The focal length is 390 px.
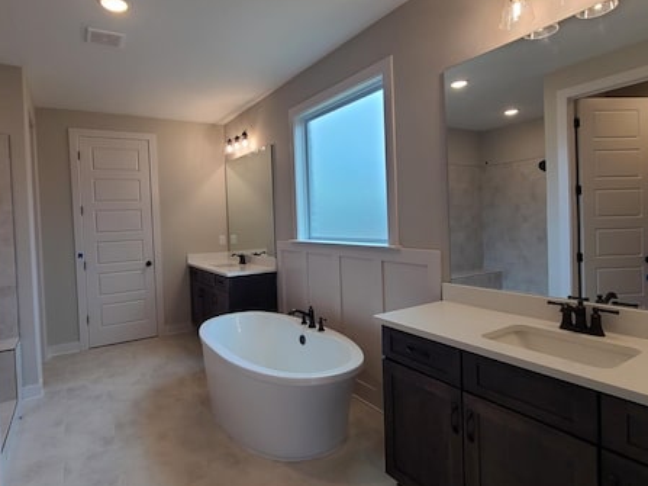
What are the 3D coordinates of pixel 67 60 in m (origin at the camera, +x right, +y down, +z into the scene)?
(-1.94, -1.38, 2.72)

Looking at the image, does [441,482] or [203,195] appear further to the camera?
[203,195]

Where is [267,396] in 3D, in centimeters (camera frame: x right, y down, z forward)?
(-33, 85, 219)

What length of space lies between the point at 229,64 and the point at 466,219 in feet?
7.12

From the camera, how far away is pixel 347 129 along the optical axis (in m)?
3.06

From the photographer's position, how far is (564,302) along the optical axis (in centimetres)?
177

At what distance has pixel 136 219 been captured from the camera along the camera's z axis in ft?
14.1

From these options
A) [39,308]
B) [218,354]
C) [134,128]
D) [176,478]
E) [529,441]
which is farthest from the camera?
[134,128]

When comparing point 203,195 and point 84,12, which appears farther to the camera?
point 203,195

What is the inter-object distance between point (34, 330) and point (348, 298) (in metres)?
2.47

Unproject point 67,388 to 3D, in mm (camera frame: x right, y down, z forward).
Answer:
(-2154, 1206, 3125)

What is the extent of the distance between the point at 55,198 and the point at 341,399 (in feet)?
11.7

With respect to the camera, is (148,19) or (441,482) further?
(148,19)

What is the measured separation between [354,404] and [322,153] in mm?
1995

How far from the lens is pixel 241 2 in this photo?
218cm

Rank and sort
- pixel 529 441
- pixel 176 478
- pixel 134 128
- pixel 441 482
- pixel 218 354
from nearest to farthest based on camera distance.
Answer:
pixel 529 441 < pixel 441 482 < pixel 176 478 < pixel 218 354 < pixel 134 128

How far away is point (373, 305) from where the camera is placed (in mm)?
2751

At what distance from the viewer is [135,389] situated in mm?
3097

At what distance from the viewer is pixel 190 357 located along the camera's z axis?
383 centimetres

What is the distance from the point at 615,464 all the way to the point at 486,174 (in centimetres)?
132

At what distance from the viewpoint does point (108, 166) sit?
13.4 ft

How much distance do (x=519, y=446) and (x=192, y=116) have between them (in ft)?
14.2

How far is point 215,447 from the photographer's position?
2.35 metres
